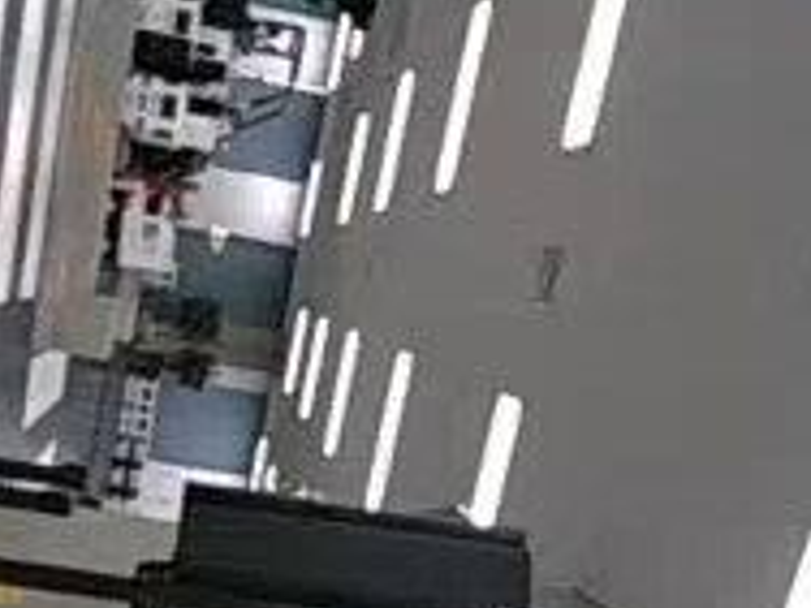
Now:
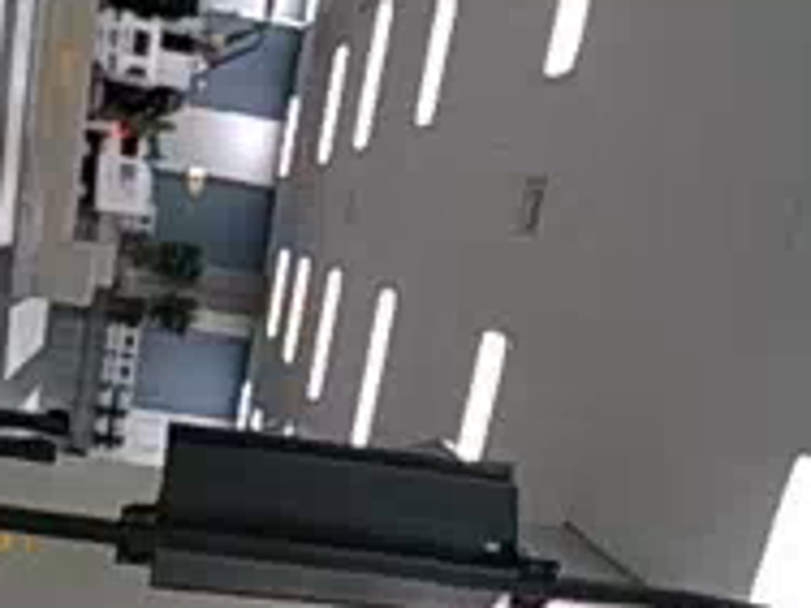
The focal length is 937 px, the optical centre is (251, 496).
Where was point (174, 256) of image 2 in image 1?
[194, 312]
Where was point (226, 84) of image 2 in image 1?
[250, 146]
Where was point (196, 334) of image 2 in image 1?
[213, 389]
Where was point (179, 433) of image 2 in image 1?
[195, 493]
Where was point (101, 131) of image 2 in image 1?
[126, 190]
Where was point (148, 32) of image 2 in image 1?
[176, 96]
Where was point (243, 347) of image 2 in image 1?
[260, 403]
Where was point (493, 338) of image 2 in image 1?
[509, 402]
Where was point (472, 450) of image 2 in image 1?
[486, 515]
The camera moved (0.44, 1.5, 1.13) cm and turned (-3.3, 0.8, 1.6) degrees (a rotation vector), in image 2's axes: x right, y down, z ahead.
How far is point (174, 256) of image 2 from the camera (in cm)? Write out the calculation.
Match in image 1: (194, 312)
Lens distortion: small
Corrected for the turn = (194, 312) rotated by (3.3, -0.8, -1.6) degrees = (174, 257)
Disparity in y = 257 − 256 = 1 px, too small to triangulate
Depth ≈ 983.5 cm
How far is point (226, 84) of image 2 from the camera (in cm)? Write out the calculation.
Match in image 1: (250, 146)
Lens distortion: small
Corrected for the turn = (250, 146) rotated by (3.3, -0.8, -1.6) degrees = (226, 83)
Disparity in y = 83 − 84 = -1 px, too small to triangulate
Depth ≈ 970.4 cm
